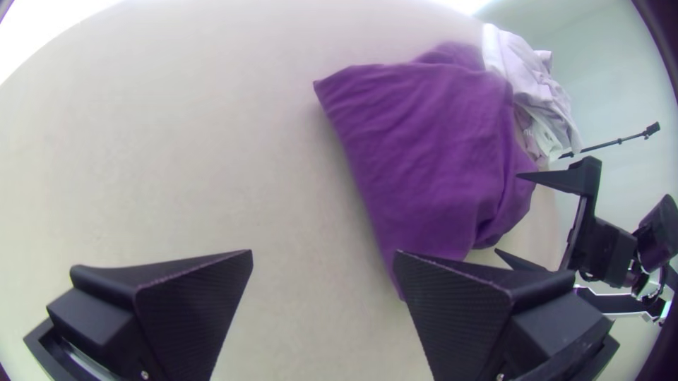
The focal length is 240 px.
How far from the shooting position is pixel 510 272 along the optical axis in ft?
0.18

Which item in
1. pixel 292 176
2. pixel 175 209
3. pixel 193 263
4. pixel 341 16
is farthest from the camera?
pixel 341 16

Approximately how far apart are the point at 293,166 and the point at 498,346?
0.17m

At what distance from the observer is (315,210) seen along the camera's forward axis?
0.18 meters

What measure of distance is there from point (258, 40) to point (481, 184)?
0.739ft

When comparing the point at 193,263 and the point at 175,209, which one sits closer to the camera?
the point at 193,263

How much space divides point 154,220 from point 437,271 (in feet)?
0.54

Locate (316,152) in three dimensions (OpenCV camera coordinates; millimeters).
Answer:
(-5, -33, 187)

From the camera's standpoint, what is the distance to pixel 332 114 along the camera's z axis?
16.8 centimetres

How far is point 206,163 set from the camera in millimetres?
155

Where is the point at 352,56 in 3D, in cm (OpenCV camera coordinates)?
(3.0, -13.9, 21.5)

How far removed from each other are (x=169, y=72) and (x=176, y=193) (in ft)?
0.33

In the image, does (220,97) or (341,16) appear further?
(341,16)

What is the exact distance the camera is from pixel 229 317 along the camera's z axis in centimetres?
8.2

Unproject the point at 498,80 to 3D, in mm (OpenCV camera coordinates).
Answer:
(189, -123, 188)

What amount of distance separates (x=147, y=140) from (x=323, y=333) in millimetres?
197

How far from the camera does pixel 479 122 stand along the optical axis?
0.554 feet

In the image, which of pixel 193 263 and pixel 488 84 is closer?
pixel 193 263

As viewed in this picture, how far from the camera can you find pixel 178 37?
15.3cm

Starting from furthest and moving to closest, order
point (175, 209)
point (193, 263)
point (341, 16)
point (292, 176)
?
point (341, 16) > point (292, 176) > point (175, 209) > point (193, 263)

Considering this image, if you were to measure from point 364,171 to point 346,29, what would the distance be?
0.17 metres

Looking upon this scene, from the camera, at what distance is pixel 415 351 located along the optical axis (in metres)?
0.20

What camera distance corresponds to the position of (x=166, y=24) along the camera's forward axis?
149 millimetres
